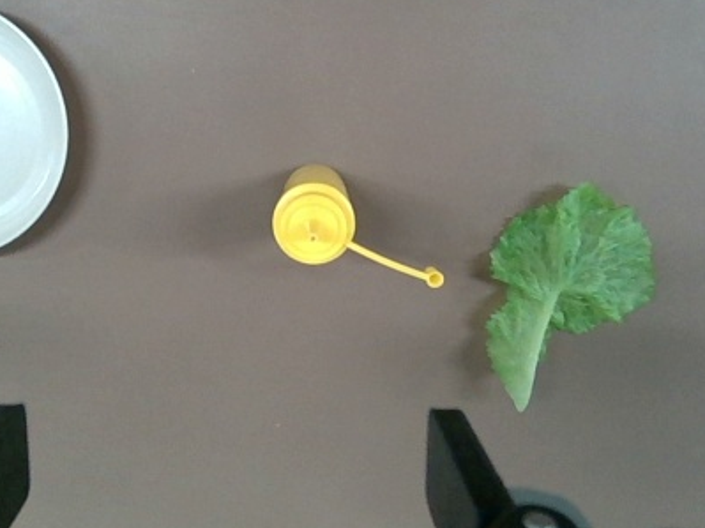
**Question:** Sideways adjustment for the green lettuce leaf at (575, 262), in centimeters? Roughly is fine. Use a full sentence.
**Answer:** The lateral offset of the green lettuce leaf at (575, 262) from the gripper fingertips is 23cm to the right.

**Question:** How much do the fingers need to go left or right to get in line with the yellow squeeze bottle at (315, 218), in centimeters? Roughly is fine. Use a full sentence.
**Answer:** In the left-right direction, the yellow squeeze bottle at (315, 218) is displaced from the claw by 3cm to the right.

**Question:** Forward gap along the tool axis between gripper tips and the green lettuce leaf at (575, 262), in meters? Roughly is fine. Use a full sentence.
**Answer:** Along the tool axis, the green lettuce leaf at (575, 262) sits beyond the tool tip by 0.33m.

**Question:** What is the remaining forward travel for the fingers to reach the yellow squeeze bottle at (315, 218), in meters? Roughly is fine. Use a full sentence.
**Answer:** The approach depth from the fingertips to the yellow squeeze bottle at (315, 218) is about 0.22m.

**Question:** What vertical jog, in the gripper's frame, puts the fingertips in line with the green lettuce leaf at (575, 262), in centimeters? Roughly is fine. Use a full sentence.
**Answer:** In the gripper frame, the vertical correction needed to align with the green lettuce leaf at (575, 262) is 4cm down.

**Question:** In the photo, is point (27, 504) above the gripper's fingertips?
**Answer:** No.

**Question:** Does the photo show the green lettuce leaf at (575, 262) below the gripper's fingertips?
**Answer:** No.

